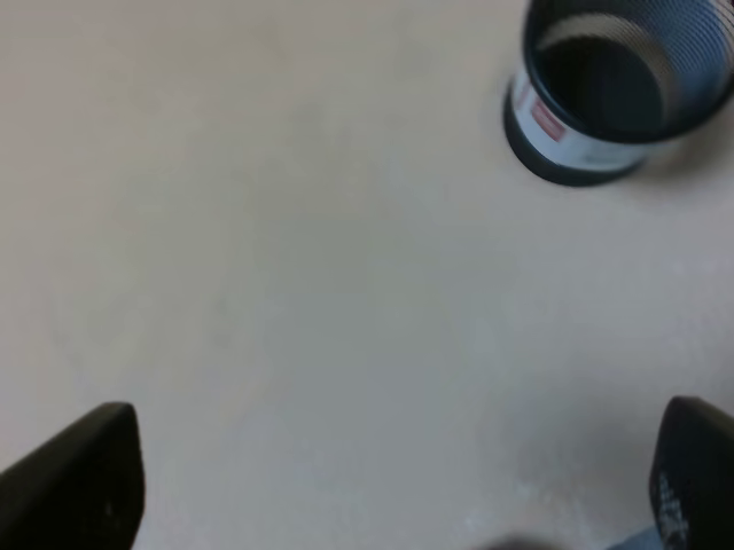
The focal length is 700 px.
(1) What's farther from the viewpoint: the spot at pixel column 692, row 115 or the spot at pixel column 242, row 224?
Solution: The spot at pixel column 242, row 224
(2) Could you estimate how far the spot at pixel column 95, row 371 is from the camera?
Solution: Approximately 381 millimetres
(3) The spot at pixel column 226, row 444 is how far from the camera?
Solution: Approximately 372 millimetres
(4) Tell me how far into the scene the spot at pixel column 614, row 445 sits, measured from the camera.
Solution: Approximately 359 millimetres
